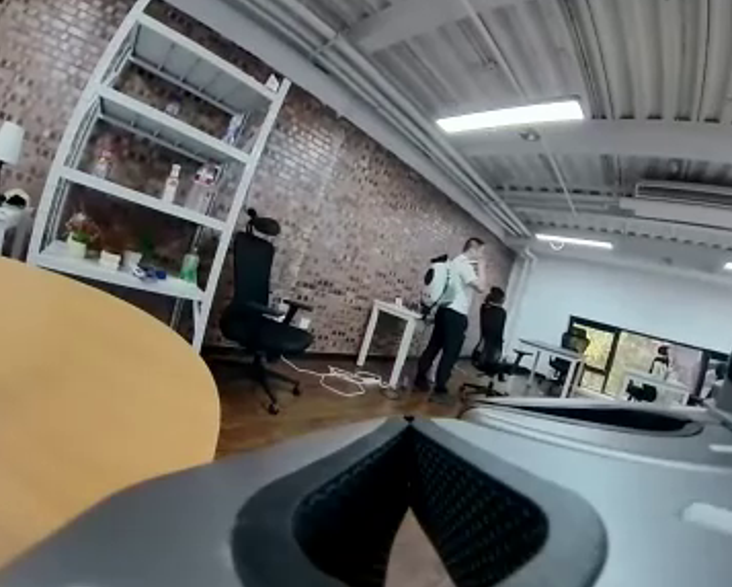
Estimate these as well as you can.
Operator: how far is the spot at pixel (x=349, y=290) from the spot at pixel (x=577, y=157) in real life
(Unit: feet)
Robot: 10.2 feet
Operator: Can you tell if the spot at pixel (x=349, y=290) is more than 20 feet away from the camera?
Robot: no
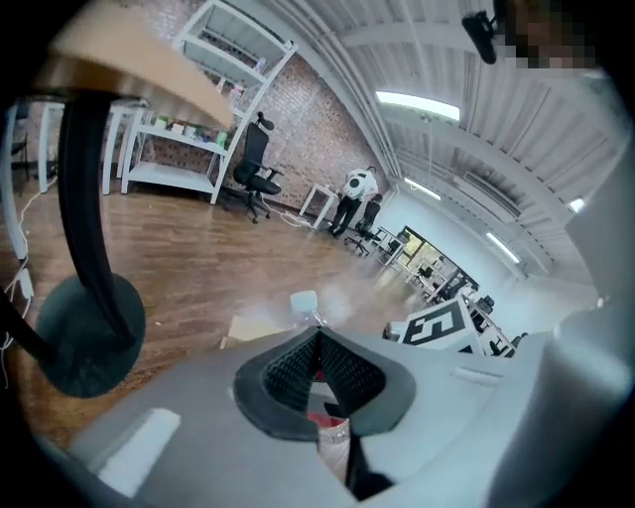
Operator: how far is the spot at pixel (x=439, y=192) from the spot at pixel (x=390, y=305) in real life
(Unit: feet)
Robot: 16.2 feet
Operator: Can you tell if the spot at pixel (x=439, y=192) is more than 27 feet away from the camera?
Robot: no
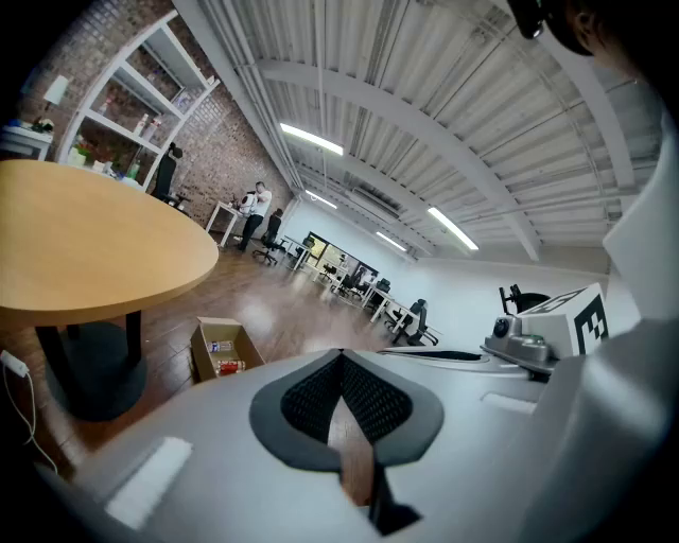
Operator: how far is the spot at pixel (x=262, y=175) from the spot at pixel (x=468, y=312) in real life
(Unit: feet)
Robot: 20.2 feet
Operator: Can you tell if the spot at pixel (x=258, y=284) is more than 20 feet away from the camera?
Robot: no
